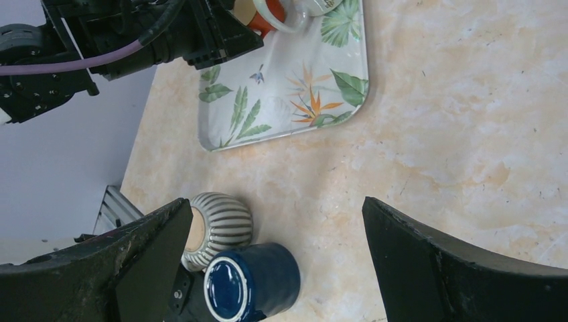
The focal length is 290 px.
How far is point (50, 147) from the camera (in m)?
0.609
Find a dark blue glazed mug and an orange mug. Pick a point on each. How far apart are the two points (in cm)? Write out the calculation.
Dark blue glazed mug: at (251, 285), depth ≈ 30.2 cm
Orange mug: at (245, 13), depth ≈ 39.1 cm
Gap in the image plane ≈ 33.2 cm
Depth gap = 39.1 − 30.2 = 8.9 cm
Distance = √(gap in the image plane² + depth gap²) = √(33.2² + 8.9²) = 34.4 cm
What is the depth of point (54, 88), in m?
0.253
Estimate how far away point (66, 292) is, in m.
0.063
